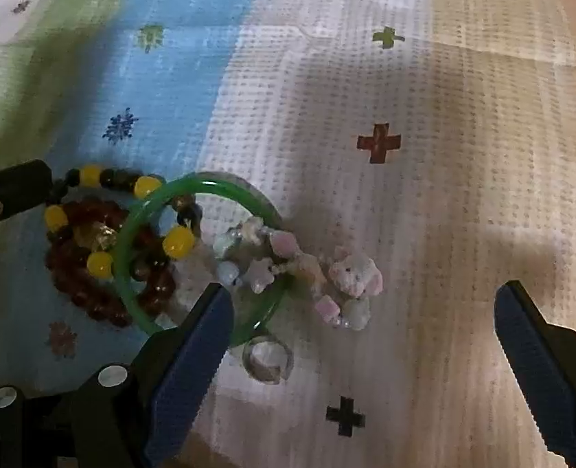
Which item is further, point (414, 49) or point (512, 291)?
point (414, 49)

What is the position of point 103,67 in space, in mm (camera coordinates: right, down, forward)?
(-119, -98, 232)

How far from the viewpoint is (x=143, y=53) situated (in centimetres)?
22.6

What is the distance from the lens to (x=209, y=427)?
16.2 cm

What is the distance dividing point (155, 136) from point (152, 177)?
2.5 cm

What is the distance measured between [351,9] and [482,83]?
0.269ft

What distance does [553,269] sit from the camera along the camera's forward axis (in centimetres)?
14.9

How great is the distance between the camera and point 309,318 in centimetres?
16.4

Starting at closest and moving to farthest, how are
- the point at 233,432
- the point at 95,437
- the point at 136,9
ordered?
the point at 95,437 < the point at 233,432 < the point at 136,9

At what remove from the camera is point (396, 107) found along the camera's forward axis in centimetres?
18.1

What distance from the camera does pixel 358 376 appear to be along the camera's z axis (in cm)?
15.3

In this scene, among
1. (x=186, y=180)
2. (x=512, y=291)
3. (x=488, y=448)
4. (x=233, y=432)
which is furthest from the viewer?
(x=186, y=180)

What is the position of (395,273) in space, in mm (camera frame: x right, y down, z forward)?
(41, 16, 162)

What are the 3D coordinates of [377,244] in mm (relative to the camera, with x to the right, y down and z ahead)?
(36, 5, 166)

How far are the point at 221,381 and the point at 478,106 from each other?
0.542ft

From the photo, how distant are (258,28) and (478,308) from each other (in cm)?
17.8

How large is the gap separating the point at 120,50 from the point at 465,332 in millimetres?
244

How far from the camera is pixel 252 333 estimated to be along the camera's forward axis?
0.547 feet

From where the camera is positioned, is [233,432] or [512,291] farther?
[233,432]

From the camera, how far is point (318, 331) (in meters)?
0.162

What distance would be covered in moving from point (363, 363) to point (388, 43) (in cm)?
15.0

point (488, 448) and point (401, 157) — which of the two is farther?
point (401, 157)

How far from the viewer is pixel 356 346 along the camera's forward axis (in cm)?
15.7
